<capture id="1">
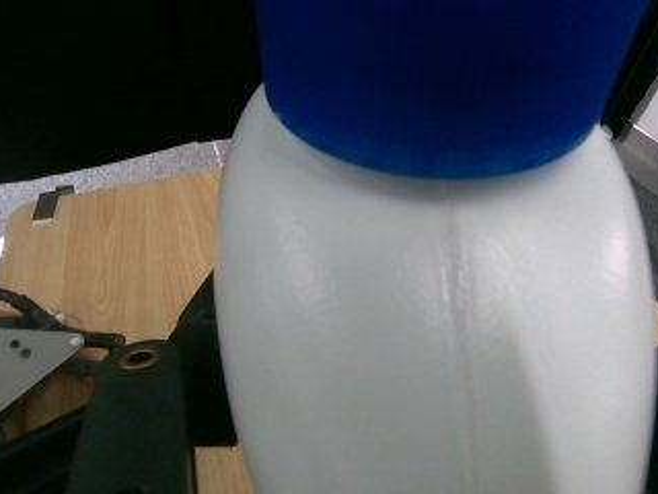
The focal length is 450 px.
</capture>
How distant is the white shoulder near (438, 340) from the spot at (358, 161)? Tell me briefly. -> Roughly 2.9 centimeters in a straight line.
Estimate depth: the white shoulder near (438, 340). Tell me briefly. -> About 5.6 centimeters from the camera.
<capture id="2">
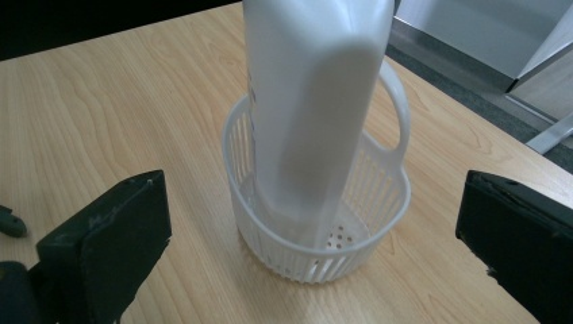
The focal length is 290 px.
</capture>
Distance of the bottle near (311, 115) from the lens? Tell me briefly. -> Maybe 10.3 centimeters.
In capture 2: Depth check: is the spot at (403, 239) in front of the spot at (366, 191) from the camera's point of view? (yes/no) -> no
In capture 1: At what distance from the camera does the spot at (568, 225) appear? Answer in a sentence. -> It's roughly 6.3 centimeters from the lens.
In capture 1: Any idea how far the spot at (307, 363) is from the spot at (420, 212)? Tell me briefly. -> About 2.6 centimeters.
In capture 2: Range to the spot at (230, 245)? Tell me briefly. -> Roughly 24.1 centimeters.
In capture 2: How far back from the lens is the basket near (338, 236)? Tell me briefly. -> Maybe 24.8 centimeters.
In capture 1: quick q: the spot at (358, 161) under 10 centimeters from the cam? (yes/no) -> yes
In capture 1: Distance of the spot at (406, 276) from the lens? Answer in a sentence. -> That's 5.9 centimeters.
